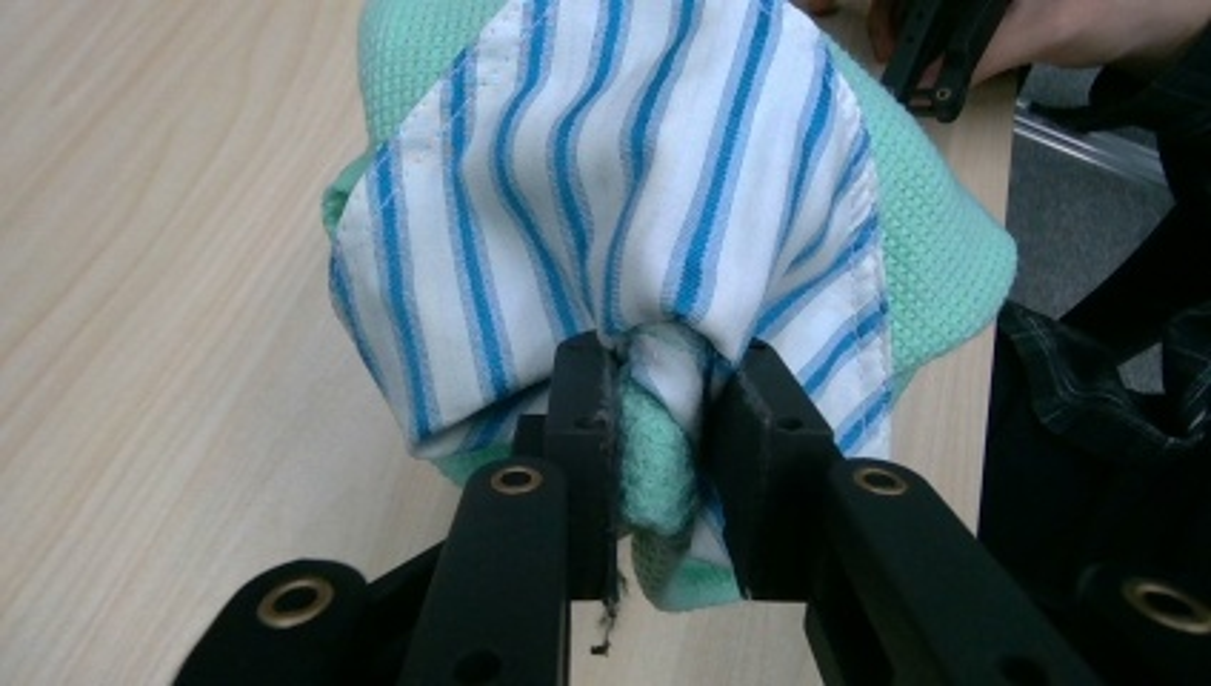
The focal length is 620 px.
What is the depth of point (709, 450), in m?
0.096
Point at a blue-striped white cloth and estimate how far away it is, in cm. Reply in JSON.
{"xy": [615, 187], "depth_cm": 9.1}
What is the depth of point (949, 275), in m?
0.116
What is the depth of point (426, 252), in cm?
9.9
